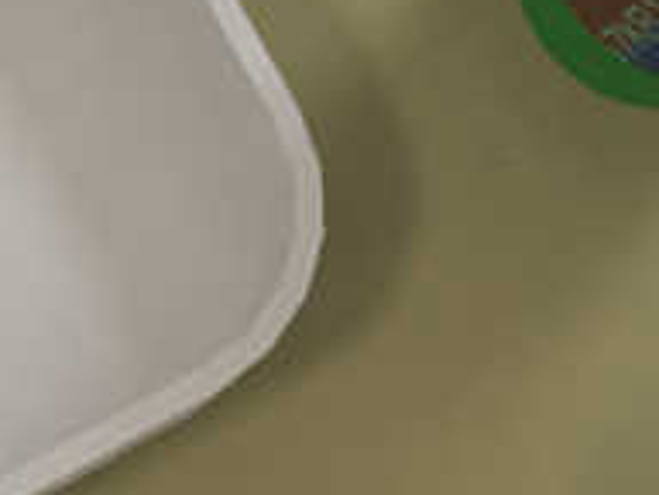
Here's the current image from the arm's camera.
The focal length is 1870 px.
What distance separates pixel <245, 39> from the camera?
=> about 22.6 cm
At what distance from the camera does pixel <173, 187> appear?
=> about 24.7 cm
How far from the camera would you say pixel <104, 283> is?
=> about 24.3 cm
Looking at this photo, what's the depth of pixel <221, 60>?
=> about 23.3 cm
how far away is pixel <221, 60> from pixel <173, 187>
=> about 2.2 cm
